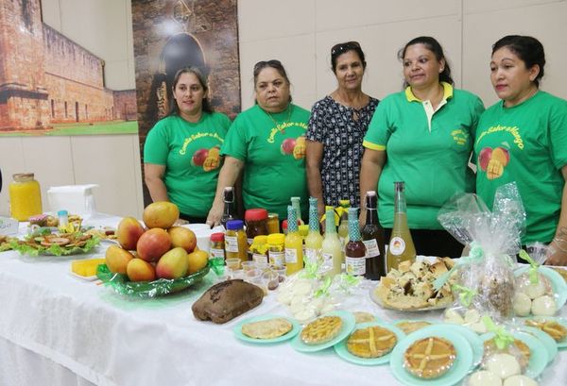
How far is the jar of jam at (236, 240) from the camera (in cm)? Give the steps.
Endpoints: (240, 219), (242, 261)
Actual span ≈ 12.8 cm
Span in pixels = √((242 - 240)² + (261 - 219)²) = 42 px
Focal length ≈ 480 px
Distance = focal length × actual span / span in pixels = 480 × 12.8 / 42 = 146.3 cm
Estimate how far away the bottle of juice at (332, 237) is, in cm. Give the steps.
Endpoints: (326, 209), (336, 274)
Actual span ≈ 17.9 cm
Span in pixels = √((336 - 326)² + (274 - 209)²) = 66 px
Distance = focal length × actual span / span in pixels = 480 × 17.9 / 66 = 130.2 cm
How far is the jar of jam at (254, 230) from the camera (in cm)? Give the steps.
Endpoints: (249, 209), (249, 247)
Actual span ≈ 12.1 cm
Span in pixels = 247 - 209 = 38 px
Distance = focal length × actual span / span in pixels = 480 × 12.1 / 38 = 152.8 cm
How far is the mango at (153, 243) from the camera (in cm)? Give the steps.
Endpoints: (136, 245), (171, 245)
Actual span ≈ 9.5 cm
Span in pixels = 171 - 136 = 35 px
Distance = focal length × actual span / span in pixels = 480 × 9.5 / 35 = 130.3 cm
